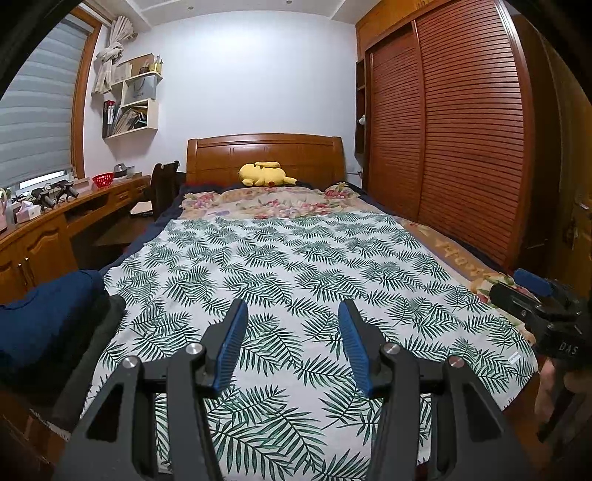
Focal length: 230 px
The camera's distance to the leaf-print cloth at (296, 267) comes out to 71 cm.
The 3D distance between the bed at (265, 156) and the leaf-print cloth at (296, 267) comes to 147 cm.
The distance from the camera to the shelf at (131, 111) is 137 cm.
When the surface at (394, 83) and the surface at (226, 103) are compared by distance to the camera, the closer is the surface at (394, 83).
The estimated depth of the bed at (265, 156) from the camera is 187 cm.
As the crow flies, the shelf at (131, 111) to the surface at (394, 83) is 217 cm.
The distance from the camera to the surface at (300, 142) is 192 cm.
